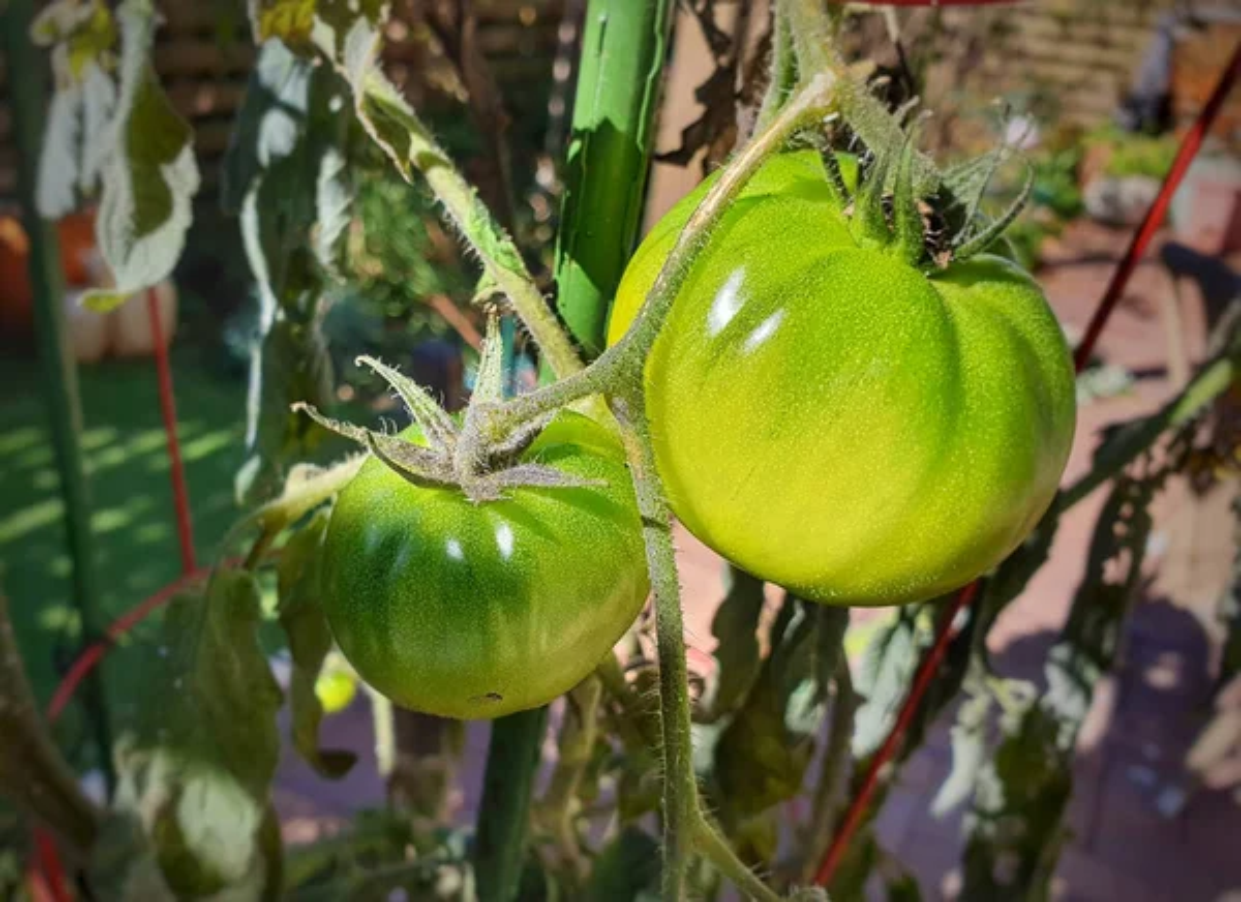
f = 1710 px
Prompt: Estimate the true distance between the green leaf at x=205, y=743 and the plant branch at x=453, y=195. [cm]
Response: 14.3 cm

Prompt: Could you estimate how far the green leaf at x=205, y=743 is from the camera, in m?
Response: 0.380 m

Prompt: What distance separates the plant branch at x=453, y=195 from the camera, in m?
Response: 0.316 m

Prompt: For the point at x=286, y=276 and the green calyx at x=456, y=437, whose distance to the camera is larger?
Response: the point at x=286, y=276

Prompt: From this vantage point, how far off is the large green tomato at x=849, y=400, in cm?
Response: 26.2 cm

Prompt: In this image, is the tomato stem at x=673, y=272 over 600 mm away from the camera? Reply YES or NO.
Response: NO

